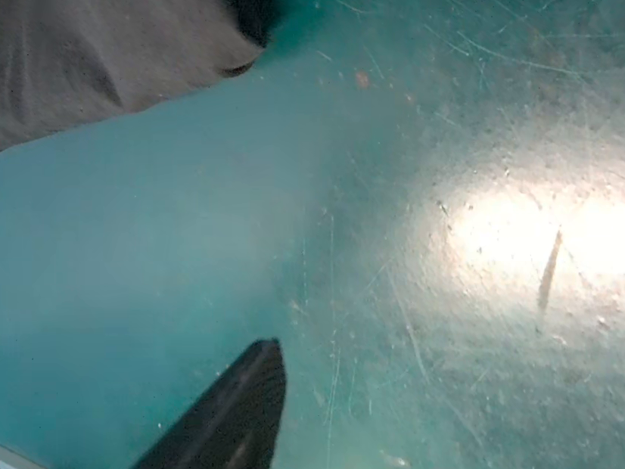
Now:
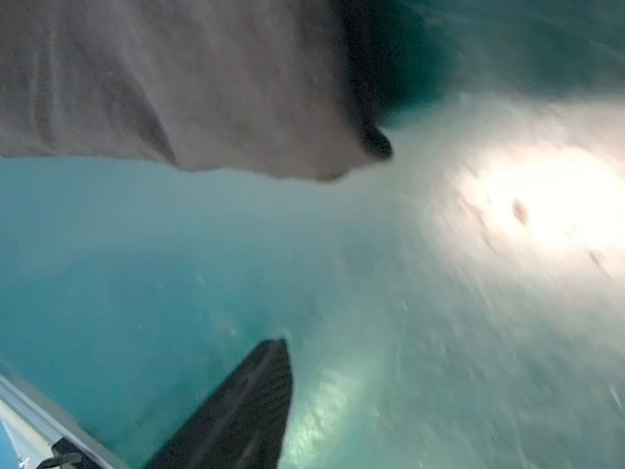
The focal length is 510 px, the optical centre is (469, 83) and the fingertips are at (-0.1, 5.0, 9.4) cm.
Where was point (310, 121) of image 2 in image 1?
[202, 20]
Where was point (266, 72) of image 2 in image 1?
out of view
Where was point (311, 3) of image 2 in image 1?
out of view
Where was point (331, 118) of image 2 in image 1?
[215, 14]
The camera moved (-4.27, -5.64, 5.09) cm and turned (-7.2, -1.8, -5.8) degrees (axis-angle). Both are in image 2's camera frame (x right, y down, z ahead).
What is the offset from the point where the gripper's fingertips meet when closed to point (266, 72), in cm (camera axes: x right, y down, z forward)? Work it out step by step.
Same point in image 1: out of view, so can't triangulate
Depth by eye ≈ 12.2 cm
Right of the camera = (x - centre x) * depth / focal length = (266 - 469) * 12.2 / 510 = -4.9 cm
Down from the camera = (y - centre y) * depth / focal length = (72 - 83) * 12.2 / 510 = -0.3 cm
Offset = (right, down, depth) - fingertips = (-4.9, -0.3, 12.2) - (-0.1, 5.0, 9.4) = (-4.8, -5.3, 2.8) cm
Between the fingers? no
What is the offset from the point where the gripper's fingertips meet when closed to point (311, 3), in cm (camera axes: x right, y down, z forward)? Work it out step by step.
Same point in image 1: out of view, so can't triangulate
Depth by eye ≈ 11.3 cm
Right of the camera = (x - centre x) * depth / focal length = (311 - 469) * 11.3 / 510 = -3.5 cm
Down from the camera = (y - centre y) * depth / focal length = (3 - 83) * 11.3 / 510 = -1.8 cm
Offset = (right, down, depth) - fingertips = (-3.5, -1.8, 11.3) - (-0.1, 5.0, 9.4) = (-3.4, -6.8, 1.9) cm
Between the fingers? no
